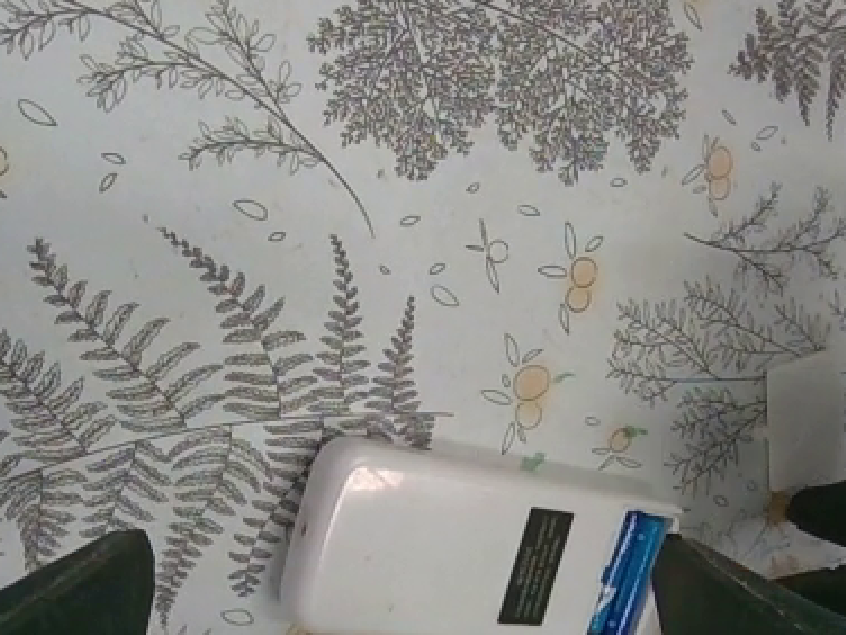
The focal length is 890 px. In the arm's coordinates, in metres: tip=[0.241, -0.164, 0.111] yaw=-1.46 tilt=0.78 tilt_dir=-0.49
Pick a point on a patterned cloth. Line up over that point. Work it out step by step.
Patterned cloth: pixel (111, 203)
Spot straight below the gripper: (229, 438)
Offset right in the picture ≈ -0.026 m
Offset up in the picture ≈ 0.058 m
Picture right, in the arm's axes = (cos(yaw), sin(yaw)) = (cos(-1.46), sin(-1.46)) = (0.111, -0.994)
Picture up, in the arm's axes = (-sin(yaw), cos(yaw)) = (0.994, 0.111)
Move = offset right · picture right + offset up · picture up = -0.026 · (0.111, -0.994) + 0.058 · (0.994, 0.111) = (0.055, 0.032) m
Target = tip + move = (0.241, -0.164) + (0.055, 0.032) = (0.296, -0.132) m
Length of the move = √(0.055² + 0.032²) = 0.064 m
Lined up before the move (within 0.02 m)? 0.064 ≥ 0.02, so no
